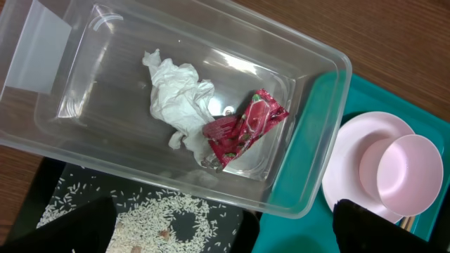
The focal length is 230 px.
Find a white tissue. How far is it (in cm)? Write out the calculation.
Location: (180, 97)
Edges: (150, 111), (208, 103)
Span in pixels = √((208 − 150)² + (111 − 103)²) = 59 px
Physical span ≈ 7.0 cm
Distance = focal length × physical span ÷ span in pixels = 230 × 7.0 ÷ 59 = 27.3 cm
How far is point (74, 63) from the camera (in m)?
0.280
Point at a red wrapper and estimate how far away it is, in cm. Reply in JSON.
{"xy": [233, 132], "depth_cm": 29.3}
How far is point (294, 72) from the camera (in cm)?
33.9
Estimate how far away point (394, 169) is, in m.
0.377
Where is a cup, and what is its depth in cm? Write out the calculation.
Location: (401, 165)
Edges: (380, 202), (427, 139)
Span in pixels = √((427 − 380)² + (202 − 139)²) = 79 px
Physical span ≈ 11.9 cm
Distance = focal length × physical span ÷ span in pixels = 230 × 11.9 ÷ 79 = 34.6 cm
